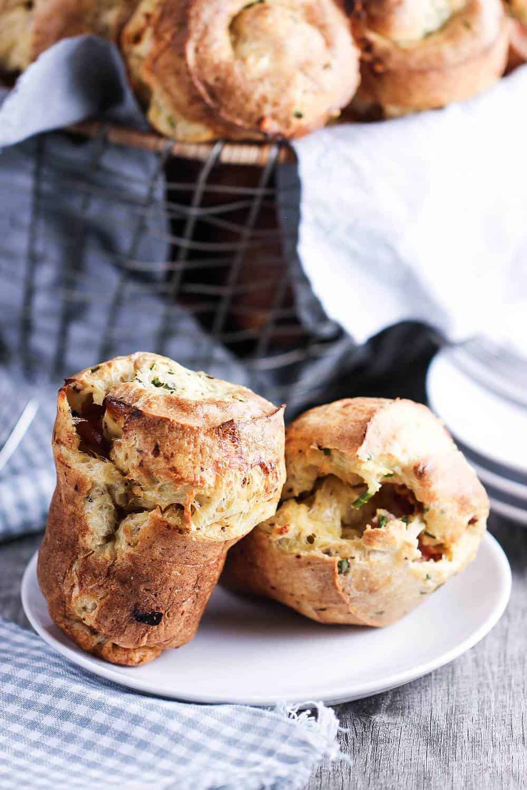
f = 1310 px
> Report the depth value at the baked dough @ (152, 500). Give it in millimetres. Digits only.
429
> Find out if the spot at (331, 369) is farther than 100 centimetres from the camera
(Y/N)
N
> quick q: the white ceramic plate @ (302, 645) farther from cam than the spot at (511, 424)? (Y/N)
N
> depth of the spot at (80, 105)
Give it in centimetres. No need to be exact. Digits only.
56
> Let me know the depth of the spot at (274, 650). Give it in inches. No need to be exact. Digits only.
18
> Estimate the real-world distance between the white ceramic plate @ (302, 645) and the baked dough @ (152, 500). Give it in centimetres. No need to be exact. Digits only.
9
